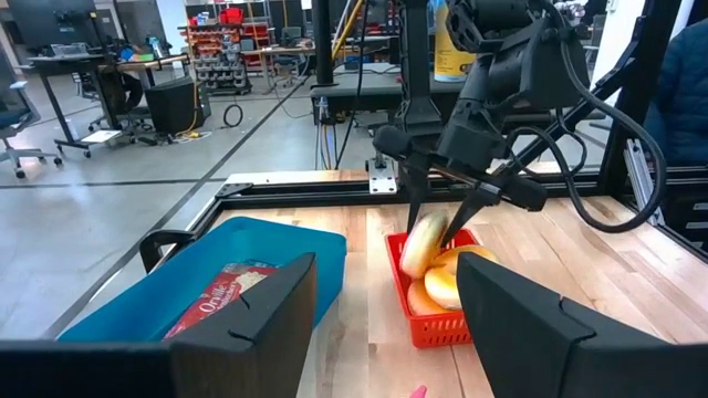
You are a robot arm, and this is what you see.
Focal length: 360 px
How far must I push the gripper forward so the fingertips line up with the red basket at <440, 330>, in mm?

Approx. 195 millimetres.

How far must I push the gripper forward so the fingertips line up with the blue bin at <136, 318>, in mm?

Approx. 220 millimetres.

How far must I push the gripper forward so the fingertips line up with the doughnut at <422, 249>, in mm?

Approx. 269 millimetres.

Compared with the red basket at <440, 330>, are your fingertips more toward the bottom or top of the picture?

The fingertips are nearer the top of the picture than the red basket at <440, 330>.

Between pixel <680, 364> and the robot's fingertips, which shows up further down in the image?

In the image, pixel <680, 364> appears further down.

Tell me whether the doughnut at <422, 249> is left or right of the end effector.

Should be right.

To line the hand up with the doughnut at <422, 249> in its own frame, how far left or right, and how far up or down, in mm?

The alignment correction needed for the doughnut at <422, 249> in gripper coordinates is 62 millimetres to the right and 134 millimetres down.

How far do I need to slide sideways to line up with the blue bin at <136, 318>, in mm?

I'd say 249 millimetres to the left.

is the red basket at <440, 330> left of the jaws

nope

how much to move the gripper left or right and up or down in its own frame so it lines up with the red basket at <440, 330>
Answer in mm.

It's 72 millimetres to the right and 186 millimetres down in the gripper's frame.

